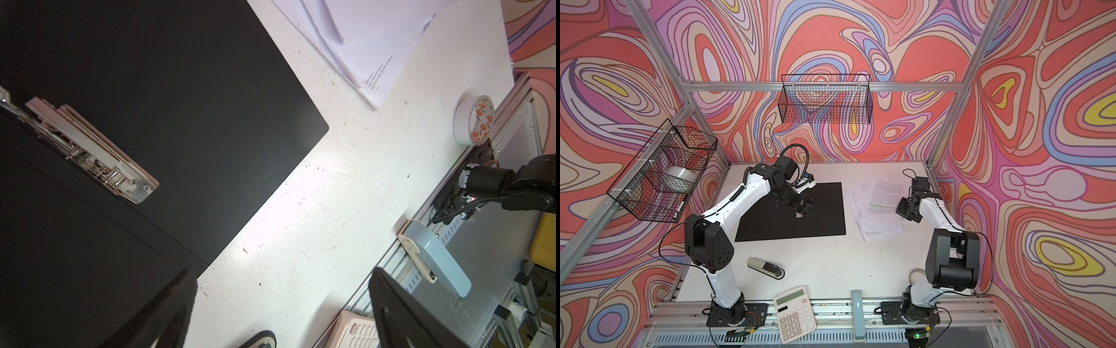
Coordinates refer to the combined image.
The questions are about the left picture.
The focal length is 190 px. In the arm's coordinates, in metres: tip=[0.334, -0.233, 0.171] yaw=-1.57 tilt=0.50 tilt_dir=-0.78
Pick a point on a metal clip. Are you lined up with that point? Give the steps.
Metal clip: pixel (98, 151)
Where the gripper would land: (231, 200)
Error right in the picture ≈ -0.115 m
Error up in the picture ≈ 0.058 m
Picture right, in the arm's axes = (cos(yaw), sin(yaw)) = (cos(-1.57), sin(-1.57)) = (0.001, -1.000)
Picture up, in the arm's axes = (-sin(yaw), cos(yaw)) = (1.000, 0.001)
Move = error right · picture right + error up · picture up = -0.115 · (0.001, -1.000) + 0.058 · (1.000, 0.001) = (0.058, 0.115) m
New position = tip + move = (0.334, -0.233) + (0.058, 0.115) = (0.392, -0.118) m
Distance to move = √(0.058² + 0.115²) = 0.129 m
Lined up (within 0.02 m)? 0.129 ≥ 0.02, so no
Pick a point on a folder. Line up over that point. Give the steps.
Folder: pixel (196, 90)
Where the gripper would land: (231, 200)
Error right in the picture ≈ -0.035 m
Error up in the picture ≈ 0.119 m
Picture right, in the arm's axes = (cos(yaw), sin(yaw)) = (cos(-1.57), sin(-1.57)) = (0.001, -1.000)
Picture up, in the arm's axes = (-sin(yaw), cos(yaw)) = (1.000, 0.001)
Move = error right · picture right + error up · picture up = -0.035 · (0.001, -1.000) + 0.119 · (1.000, 0.001) = (0.119, 0.035) m
New position = tip + move = (0.334, -0.233) + (0.119, 0.035) = (0.453, -0.198) m
Distance to move = √(0.119² + 0.035²) = 0.124 m
Lined up to begin with (within 0.02 m)? 0.124 ≥ 0.02, so no
